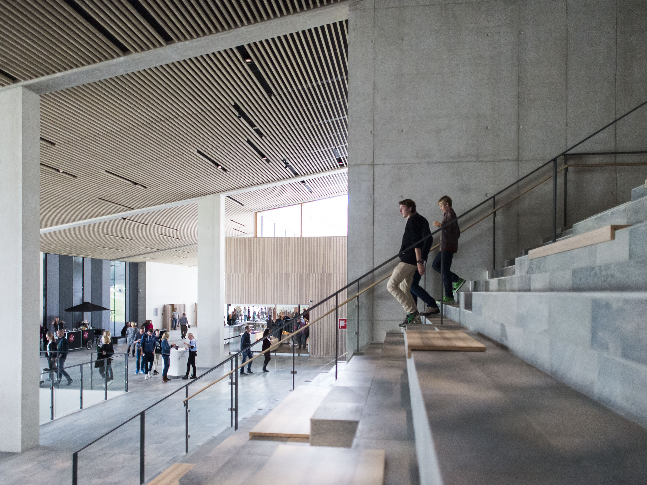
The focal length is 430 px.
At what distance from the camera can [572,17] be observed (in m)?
5.34

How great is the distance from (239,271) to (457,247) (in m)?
11.0

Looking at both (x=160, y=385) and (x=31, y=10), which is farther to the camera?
(x=160, y=385)

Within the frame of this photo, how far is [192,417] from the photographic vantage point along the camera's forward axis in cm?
580

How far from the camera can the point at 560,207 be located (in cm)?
524

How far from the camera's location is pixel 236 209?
1594 centimetres

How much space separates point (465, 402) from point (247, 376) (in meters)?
10.6

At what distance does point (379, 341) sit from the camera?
18.1 ft

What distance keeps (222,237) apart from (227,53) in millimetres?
8050

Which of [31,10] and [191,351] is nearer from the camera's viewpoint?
[31,10]

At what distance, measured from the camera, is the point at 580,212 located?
5.18 m

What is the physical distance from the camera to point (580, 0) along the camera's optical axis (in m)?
5.33

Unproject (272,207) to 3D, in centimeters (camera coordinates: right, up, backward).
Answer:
(-195, 134, -1646)

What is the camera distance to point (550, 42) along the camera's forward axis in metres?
5.38

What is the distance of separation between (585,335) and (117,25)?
6.30m

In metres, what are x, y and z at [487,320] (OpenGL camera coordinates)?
(1.19, -0.57, -3.12)

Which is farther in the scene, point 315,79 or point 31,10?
point 315,79

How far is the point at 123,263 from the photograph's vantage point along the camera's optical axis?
25734 mm

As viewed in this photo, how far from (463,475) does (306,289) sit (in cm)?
1359

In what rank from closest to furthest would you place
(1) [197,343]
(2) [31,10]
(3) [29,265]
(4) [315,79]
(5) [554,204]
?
(5) [554,204], (2) [31,10], (3) [29,265], (4) [315,79], (1) [197,343]

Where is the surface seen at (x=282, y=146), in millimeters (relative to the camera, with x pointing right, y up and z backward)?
(-1004, 2373, -10659)

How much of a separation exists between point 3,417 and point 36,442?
1.95 feet

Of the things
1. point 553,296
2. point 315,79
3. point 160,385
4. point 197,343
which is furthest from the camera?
point 197,343
